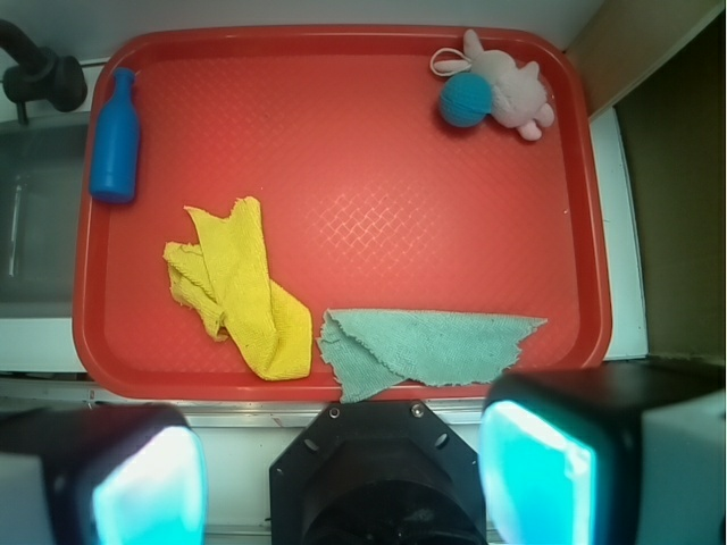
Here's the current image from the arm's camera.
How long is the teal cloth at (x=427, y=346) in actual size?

approximately 15.4 cm

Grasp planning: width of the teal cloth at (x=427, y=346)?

approximately 5.8 cm

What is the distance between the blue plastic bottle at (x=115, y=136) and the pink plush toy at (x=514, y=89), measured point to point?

approximately 31.7 cm

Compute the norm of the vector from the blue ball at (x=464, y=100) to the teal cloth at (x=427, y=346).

approximately 19.0 cm

